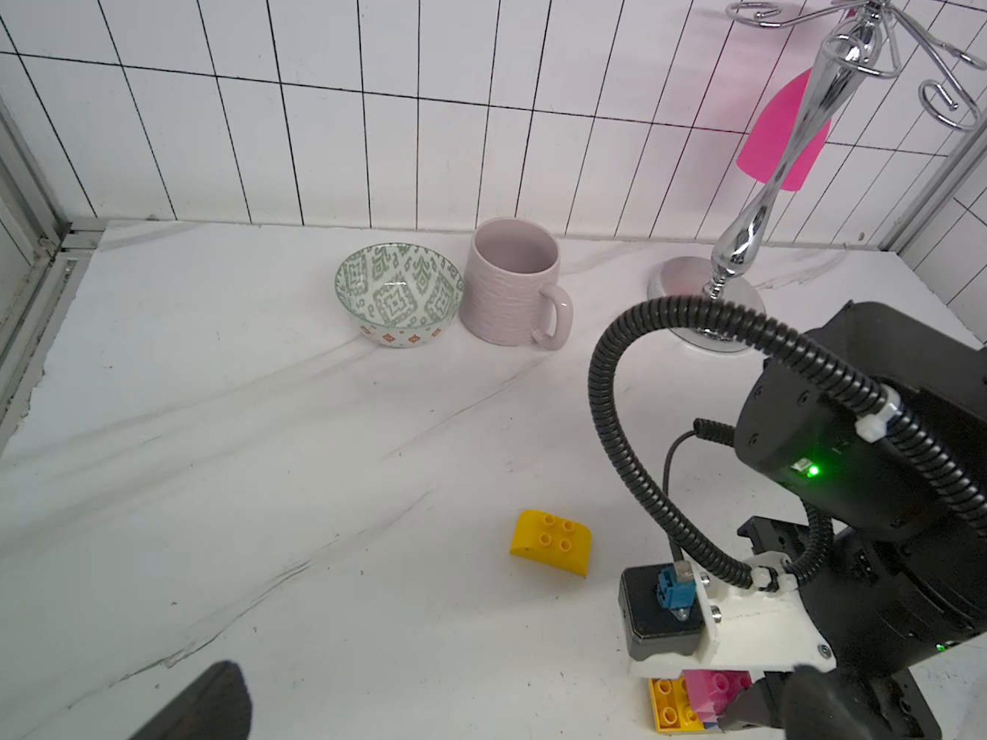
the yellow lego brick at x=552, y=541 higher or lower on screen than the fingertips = Higher.
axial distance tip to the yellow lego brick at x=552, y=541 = 9.4 inches.
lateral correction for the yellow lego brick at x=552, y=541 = Right.
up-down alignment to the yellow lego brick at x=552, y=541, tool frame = Down by 6.8 inches.
